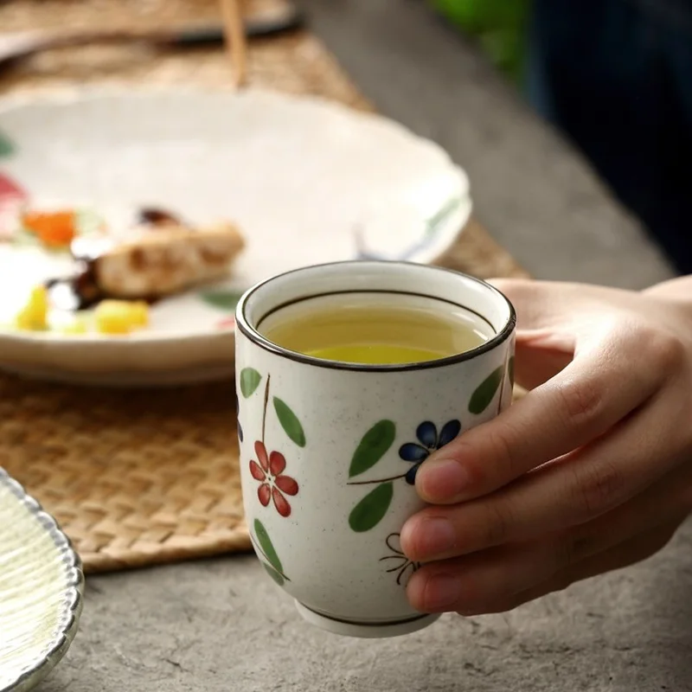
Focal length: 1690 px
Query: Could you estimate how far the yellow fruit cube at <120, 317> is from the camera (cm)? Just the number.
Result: 65.1
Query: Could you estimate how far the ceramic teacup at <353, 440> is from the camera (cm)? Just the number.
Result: 42.9
